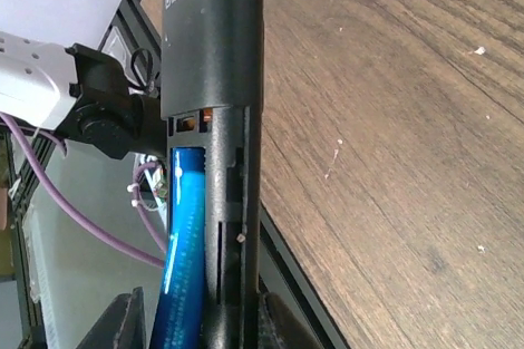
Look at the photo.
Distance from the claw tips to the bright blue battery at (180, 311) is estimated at 0.9 centimetres.
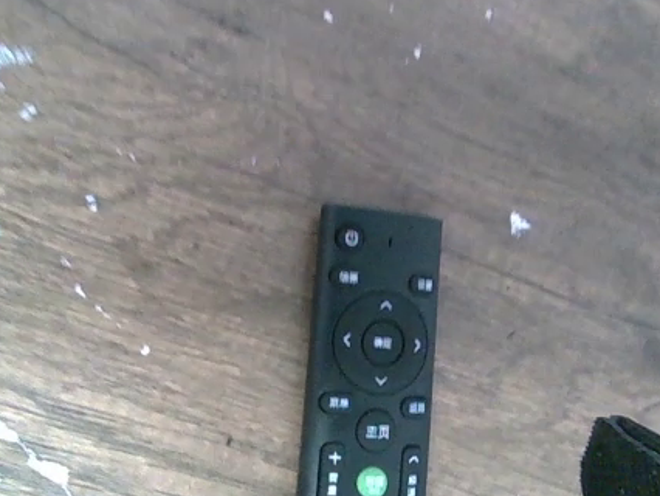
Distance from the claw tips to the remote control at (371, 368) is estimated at 8.4 centimetres.
